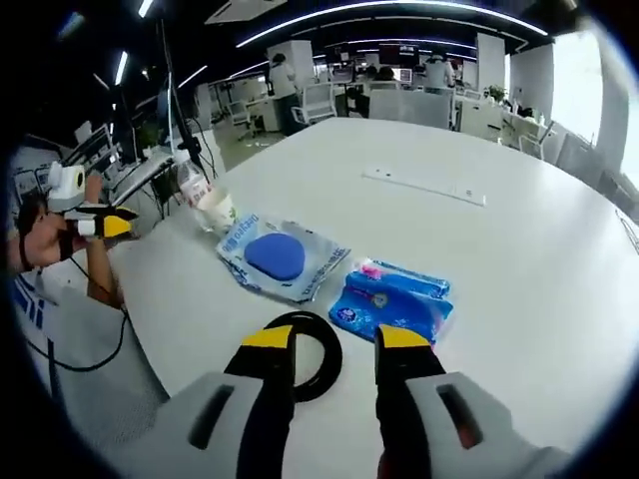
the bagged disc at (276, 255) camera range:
12.3 inches
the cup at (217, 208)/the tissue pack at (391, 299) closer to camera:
the tissue pack
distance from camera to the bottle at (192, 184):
12.8 inches
